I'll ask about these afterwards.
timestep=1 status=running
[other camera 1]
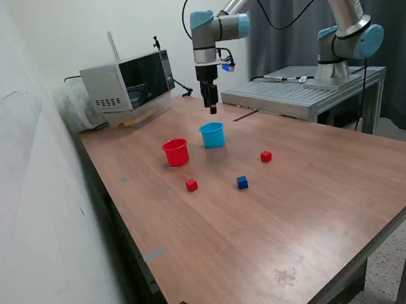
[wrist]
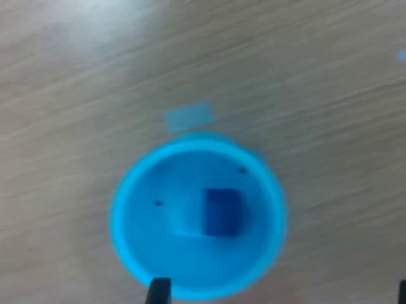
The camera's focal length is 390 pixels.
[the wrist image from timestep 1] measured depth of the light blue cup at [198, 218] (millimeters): 293
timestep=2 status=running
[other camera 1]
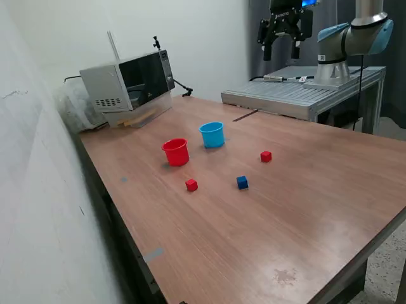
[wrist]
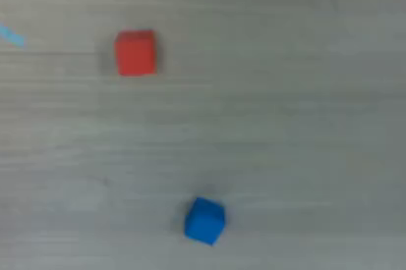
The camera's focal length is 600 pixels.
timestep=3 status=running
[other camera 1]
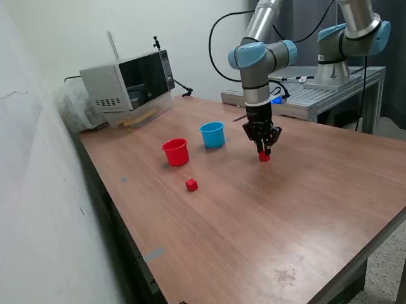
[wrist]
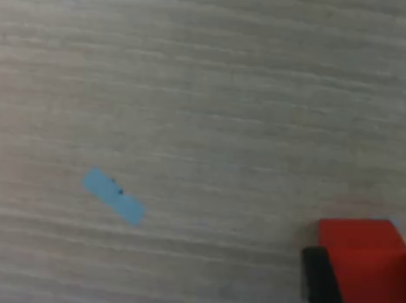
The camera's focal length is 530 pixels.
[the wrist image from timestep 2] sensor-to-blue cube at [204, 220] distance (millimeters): 474
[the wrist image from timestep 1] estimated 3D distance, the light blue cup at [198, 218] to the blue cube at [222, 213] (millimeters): 32
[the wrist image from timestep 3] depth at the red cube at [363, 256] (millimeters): 155
